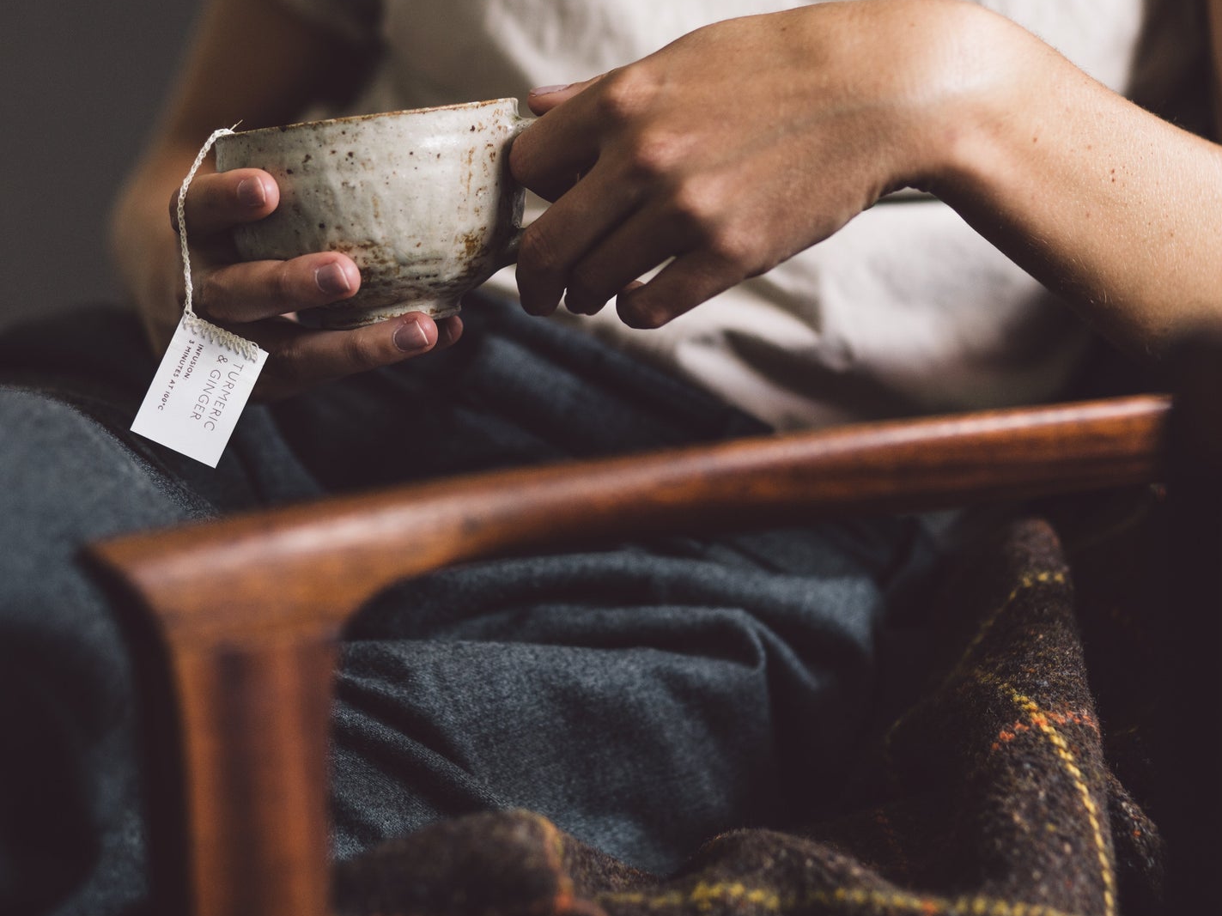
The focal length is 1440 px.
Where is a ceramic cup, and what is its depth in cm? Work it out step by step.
Pixel: (390, 204)
Endpoints: (217, 167), (519, 204)
Size in the image = sqrt((519 - 217)^2 + (204 - 167)^2) = 304 px
Physical size ≈ 9.0 cm
Distance from the camera = focal length * physical size / size in the image = 1440 * 9.0 / 304 = 42.6 cm
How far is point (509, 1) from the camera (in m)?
0.622
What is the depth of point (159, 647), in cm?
28.6
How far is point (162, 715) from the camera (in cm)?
28.9
